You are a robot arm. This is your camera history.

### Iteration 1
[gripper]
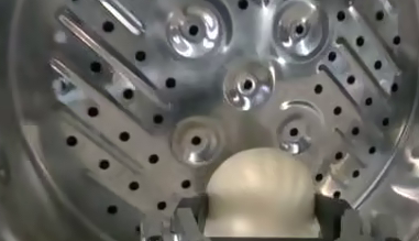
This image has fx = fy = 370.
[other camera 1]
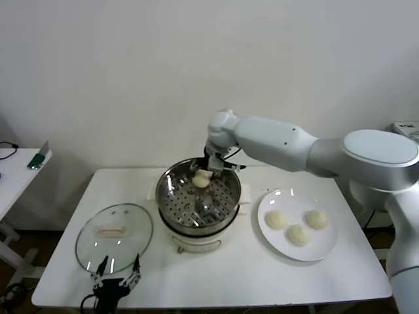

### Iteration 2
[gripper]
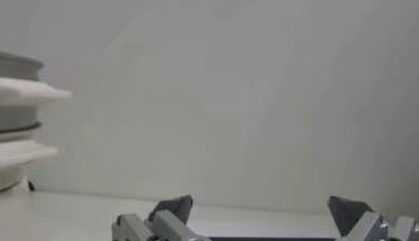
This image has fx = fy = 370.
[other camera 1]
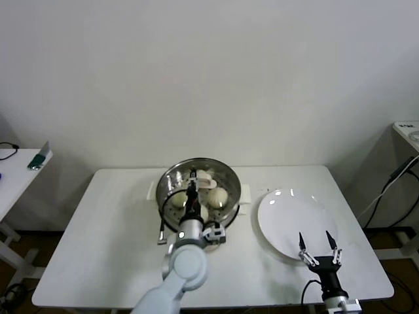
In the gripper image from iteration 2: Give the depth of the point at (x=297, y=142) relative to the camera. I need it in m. 0.663 m.
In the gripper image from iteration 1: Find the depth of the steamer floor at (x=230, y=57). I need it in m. 0.240 m.
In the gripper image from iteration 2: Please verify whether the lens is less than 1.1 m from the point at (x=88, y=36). Yes.
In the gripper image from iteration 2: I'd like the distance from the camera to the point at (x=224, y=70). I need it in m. 0.664 m.
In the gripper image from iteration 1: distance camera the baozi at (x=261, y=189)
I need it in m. 0.233 m.
